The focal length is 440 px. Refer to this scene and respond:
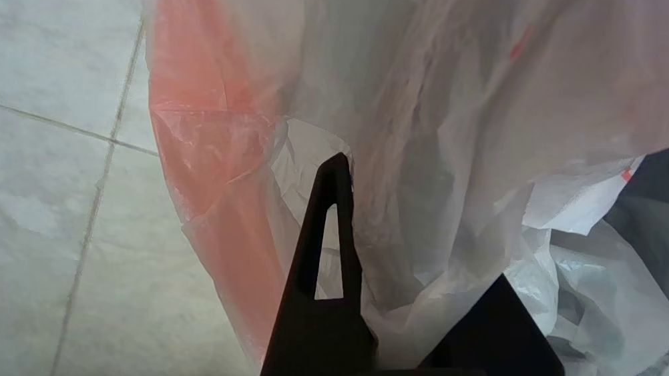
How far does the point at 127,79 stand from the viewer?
32.0 cm

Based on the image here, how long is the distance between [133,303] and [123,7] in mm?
271

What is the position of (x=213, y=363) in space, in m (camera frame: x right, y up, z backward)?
(-0.134, -0.193, -0.478)

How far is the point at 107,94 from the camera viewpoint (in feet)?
1.058

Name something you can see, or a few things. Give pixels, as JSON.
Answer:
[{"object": "film", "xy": [445, 106]}]

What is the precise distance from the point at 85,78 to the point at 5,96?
58 mm

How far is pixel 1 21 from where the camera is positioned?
289 mm

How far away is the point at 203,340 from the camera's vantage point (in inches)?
18.12

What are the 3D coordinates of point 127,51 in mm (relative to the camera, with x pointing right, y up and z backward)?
(-149, 99, -311)

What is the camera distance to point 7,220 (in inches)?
14.18

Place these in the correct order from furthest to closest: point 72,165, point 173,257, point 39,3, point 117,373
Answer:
1. point 117,373
2. point 173,257
3. point 72,165
4. point 39,3

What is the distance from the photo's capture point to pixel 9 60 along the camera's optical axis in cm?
30.1

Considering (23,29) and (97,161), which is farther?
(97,161)

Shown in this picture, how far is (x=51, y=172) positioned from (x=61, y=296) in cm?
13.2

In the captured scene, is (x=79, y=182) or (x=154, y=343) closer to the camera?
(x=79, y=182)

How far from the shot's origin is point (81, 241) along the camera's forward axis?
1.247 feet

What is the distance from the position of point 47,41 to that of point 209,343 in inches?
12.65

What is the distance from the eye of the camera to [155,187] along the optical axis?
1.197 feet
